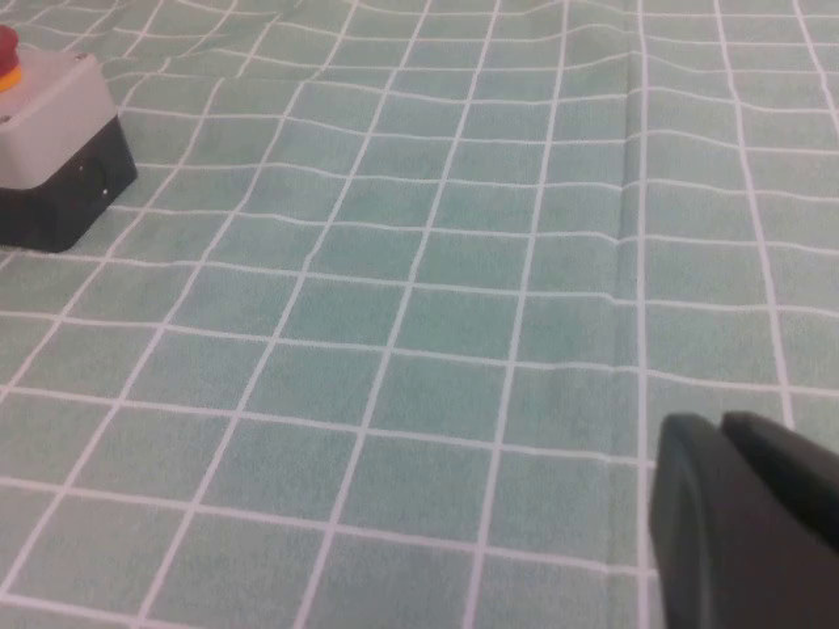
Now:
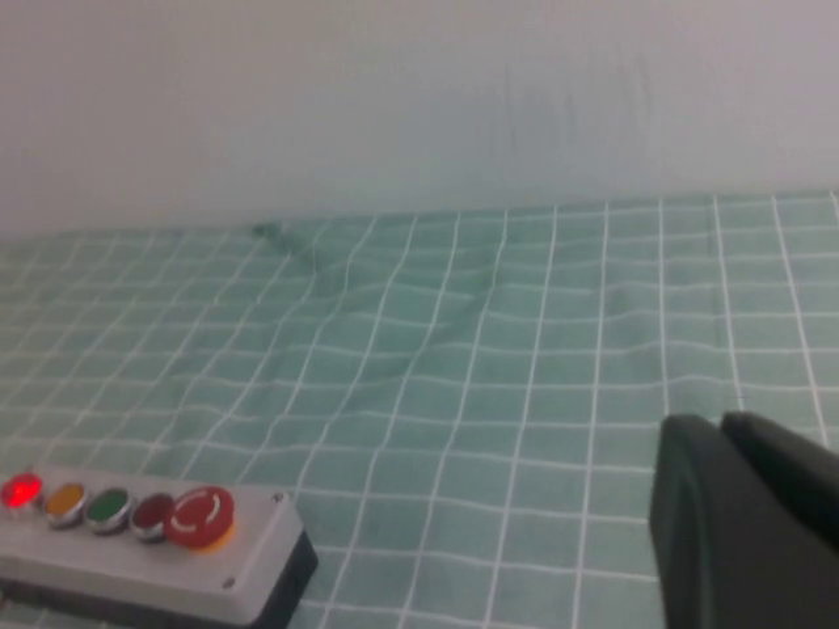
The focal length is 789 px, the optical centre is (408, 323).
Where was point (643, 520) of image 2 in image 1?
[522, 141]
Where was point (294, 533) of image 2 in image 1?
[103, 113]
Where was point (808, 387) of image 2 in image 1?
[720, 40]
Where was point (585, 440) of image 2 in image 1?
[469, 80]
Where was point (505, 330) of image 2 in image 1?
out of view
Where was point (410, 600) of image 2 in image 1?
[243, 204]
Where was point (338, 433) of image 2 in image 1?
[181, 66]
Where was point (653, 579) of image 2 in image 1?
[526, 185]
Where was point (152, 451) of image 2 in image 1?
out of view
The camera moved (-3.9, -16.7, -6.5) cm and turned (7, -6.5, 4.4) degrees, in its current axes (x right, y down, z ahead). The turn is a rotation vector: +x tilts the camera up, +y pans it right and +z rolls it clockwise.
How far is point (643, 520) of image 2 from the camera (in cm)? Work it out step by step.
Match in image 1: (522, 141)
Lens distortion: small
Without the rotation = (522, 141) rotated by (-7, 6.5, -4.4) degrees = (601, 226)
Disparity in y = 226 - 520 = -294 px
Pixels from centre = 226 - 323 = -97 px
Depth = (focal length × move down - pixels from centre × move ahead) / disparity = (789 × (-16.7) - (-97) × (-6.5)) / (-294) = (-13176.3 - 630.5) / (-294) = -13806.8 / (-294) = 47.0 cm
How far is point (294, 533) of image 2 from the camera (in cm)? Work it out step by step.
Match in image 1: (103, 113)
Lens distortion: small
Without the rotation = (103, 113) rotated by (-7, 6.5, -4.4) degrees = (197, 238)
Disparity in y = 238 - 533 = -295 px
Pixels from centre = 238 - 323 = -85 px
Depth = (focal length × move down - pixels from centre × move ahead) / disparity = (789 × (-16.7) - (-85) × (-6.5)) / (-295) = (-13176.3 - 552.5) / (-295) = -13728.8 / (-295) = 46.5 cm
